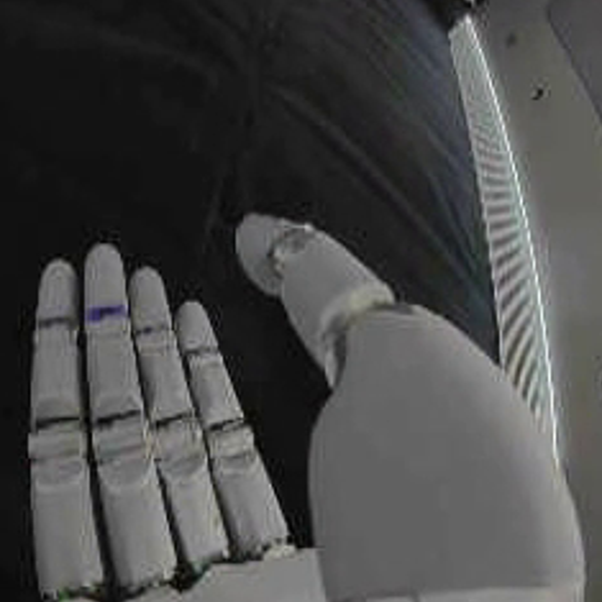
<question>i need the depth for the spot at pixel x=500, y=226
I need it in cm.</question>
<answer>Depth: 169.3 cm.</answer>
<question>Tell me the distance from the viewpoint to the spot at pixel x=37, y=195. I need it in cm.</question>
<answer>Somewhere near 45.9 cm.</answer>
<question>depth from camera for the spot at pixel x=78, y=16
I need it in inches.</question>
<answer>Close to 22.2 in.</answer>
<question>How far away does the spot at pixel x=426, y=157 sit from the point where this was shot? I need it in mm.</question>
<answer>Close to 1420 mm.</answer>
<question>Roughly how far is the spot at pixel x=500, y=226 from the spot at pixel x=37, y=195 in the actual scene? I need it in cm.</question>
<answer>Approximately 195.8 cm.</answer>
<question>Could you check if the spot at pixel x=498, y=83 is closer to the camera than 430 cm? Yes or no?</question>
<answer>yes</answer>
